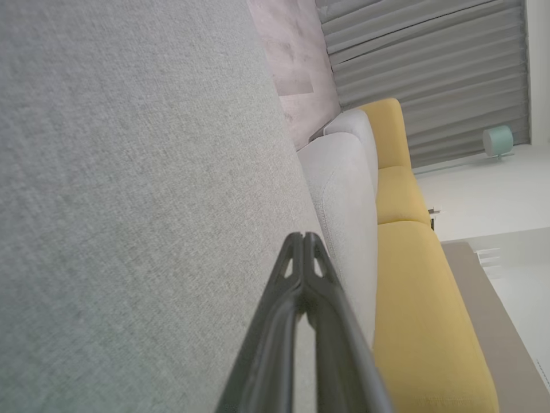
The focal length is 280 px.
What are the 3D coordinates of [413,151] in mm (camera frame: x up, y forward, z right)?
(698, 3389, 1733)

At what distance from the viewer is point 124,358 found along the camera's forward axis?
11.8 cm

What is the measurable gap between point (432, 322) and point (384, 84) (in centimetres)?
305.4

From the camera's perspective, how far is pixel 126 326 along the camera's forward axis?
122 mm

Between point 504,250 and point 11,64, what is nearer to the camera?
point 11,64

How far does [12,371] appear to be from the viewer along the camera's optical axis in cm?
8.9

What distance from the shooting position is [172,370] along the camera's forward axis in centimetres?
13.6

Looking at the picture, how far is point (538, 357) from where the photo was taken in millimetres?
1140

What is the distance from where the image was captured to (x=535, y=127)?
2.839 metres

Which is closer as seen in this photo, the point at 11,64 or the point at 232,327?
the point at 11,64

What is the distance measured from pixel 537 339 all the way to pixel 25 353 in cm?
190.0

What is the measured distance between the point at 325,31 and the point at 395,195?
2295 millimetres

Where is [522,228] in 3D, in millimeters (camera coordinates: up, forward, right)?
(-136, 1638, 1602)

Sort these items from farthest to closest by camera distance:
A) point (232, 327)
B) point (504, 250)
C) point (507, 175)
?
point (507, 175) → point (504, 250) → point (232, 327)

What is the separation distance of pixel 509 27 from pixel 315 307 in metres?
3.998

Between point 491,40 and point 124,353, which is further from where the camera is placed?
point 491,40

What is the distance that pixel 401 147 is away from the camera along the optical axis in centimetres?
262.7

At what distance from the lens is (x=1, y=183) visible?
96mm

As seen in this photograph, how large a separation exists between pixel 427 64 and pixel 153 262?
3.730 m

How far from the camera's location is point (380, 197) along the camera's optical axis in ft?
6.670

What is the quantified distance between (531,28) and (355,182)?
330.0 cm

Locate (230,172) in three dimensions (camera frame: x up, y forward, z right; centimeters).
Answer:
(2.5, 21.4, -3.3)

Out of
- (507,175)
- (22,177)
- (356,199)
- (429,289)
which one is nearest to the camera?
(22,177)
